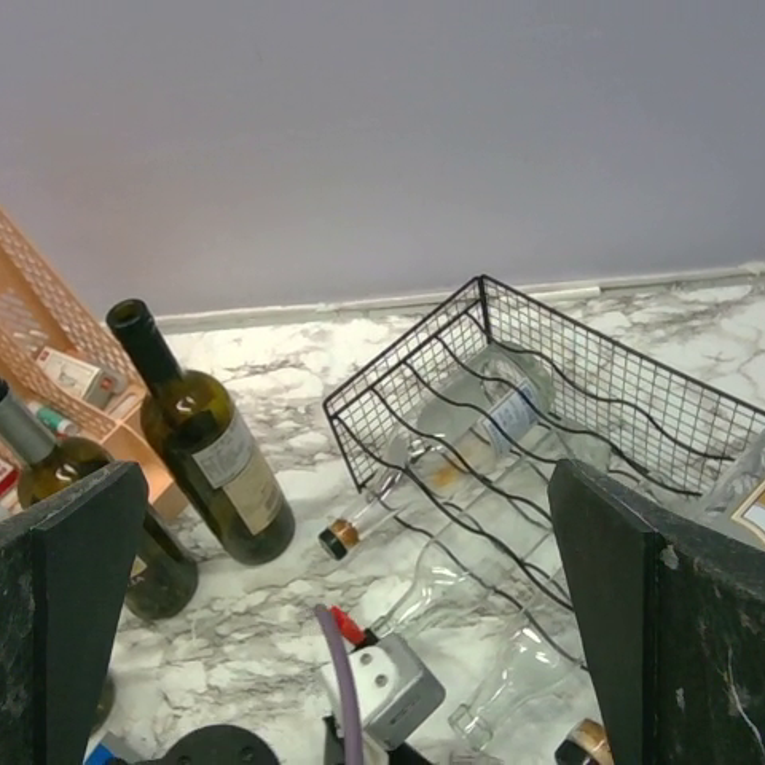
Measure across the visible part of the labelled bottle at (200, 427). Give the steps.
True size ≈ 6.9 cm
Opposite edges: (159, 456), (234, 405)
Apparent size = sqrt((234 - 159)^2 + (456 - 405)^2) = 91 px
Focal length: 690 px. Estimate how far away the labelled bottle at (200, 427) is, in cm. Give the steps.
Depth = focal length * true size / apparent size = 690 * 6.9 / 91 = 52.3 cm
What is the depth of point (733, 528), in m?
0.379
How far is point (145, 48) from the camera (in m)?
0.674
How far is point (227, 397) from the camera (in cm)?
54.3
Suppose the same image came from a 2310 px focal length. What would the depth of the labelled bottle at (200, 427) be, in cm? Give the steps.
Depth = focal length * true size / apparent size = 2310 * 6.9 / 91 = 175.2 cm
